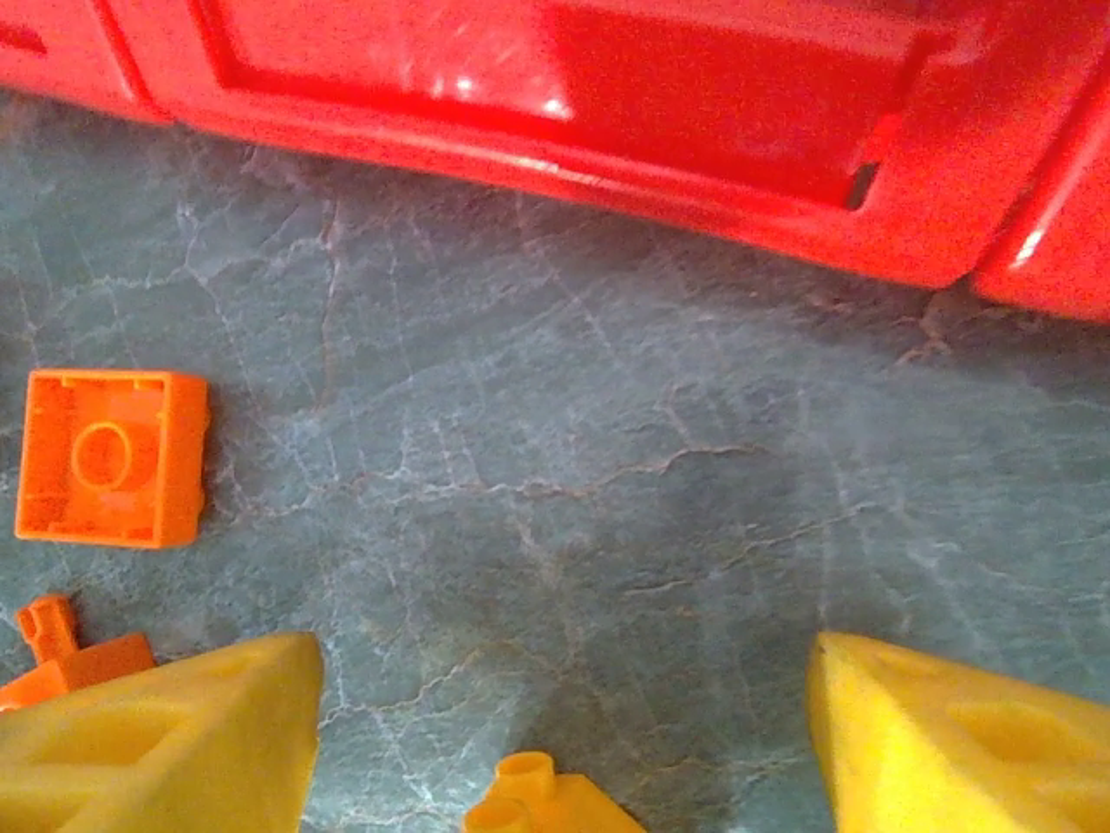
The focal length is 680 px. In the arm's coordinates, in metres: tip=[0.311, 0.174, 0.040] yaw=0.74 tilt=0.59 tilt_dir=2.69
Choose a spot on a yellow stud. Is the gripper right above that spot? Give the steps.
Yellow stud: pixel (529, 802)
Where the gripper would land: (597, 627)
Error right in the image ≈ -0.009 m
Error up in the image ≈ -0.027 m
Image right, in the arm's axes = (cos(yaw), sin(yaw)) = (cos(0.74), sin(0.74)) = (0.738, 0.674)
Image up, in the arm's axes = (-sin(yaw), cos(yaw)) = (-0.674, 0.738)
Move = error right × image right + error up × image up = -0.009 × (0.738, 0.674) + (-0.027) × (-0.674, 0.738) = (0.012, -0.026) m
Goal = tip + move = (0.311, 0.174) + (0.012, -0.026) = (0.323, 0.148) m
Length of the move = √(0.012² + (-0.026)²) = 0.029 m
Lined up (within 0.02 m)? 0.029 ≥ 0.02, so no
